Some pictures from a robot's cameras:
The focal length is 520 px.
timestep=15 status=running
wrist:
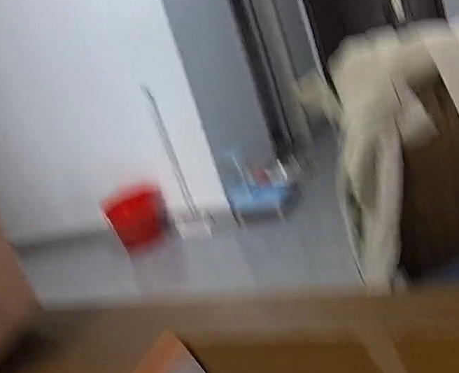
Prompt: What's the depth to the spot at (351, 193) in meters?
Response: 0.94 metres

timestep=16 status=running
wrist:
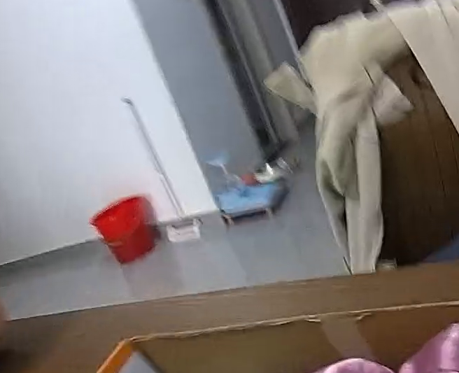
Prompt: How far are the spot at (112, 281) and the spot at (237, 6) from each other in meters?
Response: 2.29 metres

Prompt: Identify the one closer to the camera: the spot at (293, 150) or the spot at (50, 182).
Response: the spot at (50, 182)

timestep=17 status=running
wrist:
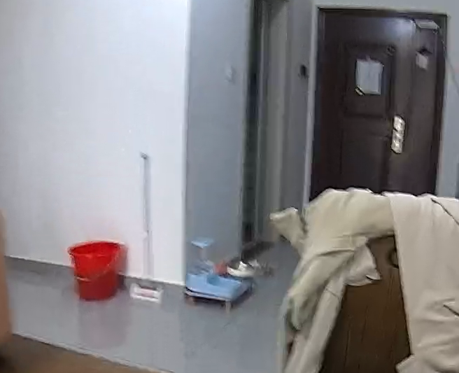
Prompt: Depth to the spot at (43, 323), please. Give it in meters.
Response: 2.61 metres

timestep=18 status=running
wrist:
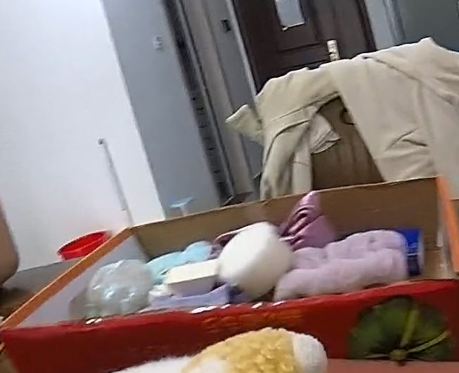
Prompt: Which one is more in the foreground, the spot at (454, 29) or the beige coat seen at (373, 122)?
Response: the beige coat seen at (373, 122)

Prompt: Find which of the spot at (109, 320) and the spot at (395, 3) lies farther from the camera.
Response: the spot at (395, 3)

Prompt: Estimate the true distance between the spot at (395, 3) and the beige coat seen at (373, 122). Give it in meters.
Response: 1.99 metres

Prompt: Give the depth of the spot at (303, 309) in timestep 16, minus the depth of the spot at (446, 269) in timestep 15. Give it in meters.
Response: -0.41 metres

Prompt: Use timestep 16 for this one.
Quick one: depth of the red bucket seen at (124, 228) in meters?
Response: 2.83 metres

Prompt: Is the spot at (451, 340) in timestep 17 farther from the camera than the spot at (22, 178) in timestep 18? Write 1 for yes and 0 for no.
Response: 0

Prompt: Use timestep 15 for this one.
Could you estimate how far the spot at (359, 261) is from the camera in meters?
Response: 1.00 metres

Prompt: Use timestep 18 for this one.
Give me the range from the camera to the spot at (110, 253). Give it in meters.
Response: 0.51 metres

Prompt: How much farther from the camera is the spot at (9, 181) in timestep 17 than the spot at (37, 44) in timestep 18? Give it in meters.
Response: 0.47 metres

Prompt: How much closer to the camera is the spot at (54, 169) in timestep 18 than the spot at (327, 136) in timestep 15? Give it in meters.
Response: 0.89 metres

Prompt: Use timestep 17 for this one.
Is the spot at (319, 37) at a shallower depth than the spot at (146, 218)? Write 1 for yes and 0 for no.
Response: 0

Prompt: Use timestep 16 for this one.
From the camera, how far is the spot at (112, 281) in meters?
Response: 2.71 metres

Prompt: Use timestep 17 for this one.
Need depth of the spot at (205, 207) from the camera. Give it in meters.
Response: 3.15 metres

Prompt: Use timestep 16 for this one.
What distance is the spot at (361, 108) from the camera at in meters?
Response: 0.86 metres

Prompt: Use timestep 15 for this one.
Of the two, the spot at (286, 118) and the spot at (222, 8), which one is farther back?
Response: the spot at (286, 118)

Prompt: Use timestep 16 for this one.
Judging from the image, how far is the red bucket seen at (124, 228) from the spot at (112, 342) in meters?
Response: 2.40 metres

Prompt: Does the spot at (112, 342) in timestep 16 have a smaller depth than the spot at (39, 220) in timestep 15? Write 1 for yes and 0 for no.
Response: 1

